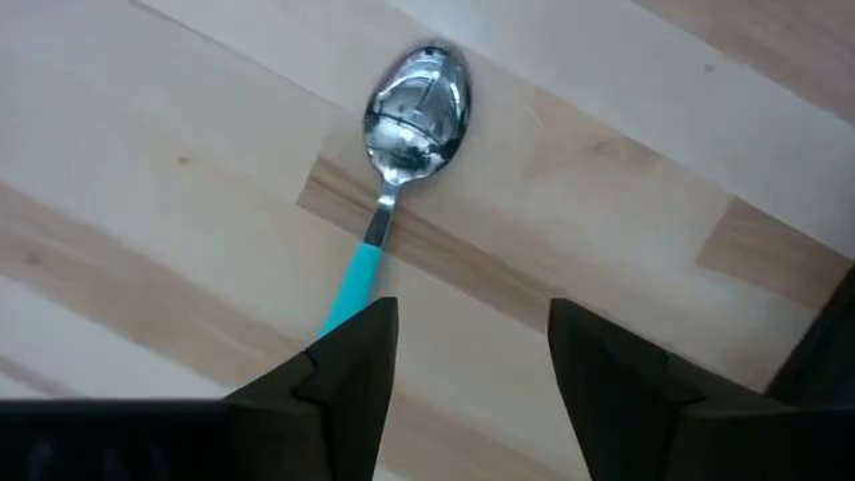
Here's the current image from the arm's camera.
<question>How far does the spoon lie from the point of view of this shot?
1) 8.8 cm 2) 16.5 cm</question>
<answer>2</answer>
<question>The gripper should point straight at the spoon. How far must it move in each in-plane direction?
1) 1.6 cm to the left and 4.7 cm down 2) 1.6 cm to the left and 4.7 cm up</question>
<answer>2</answer>
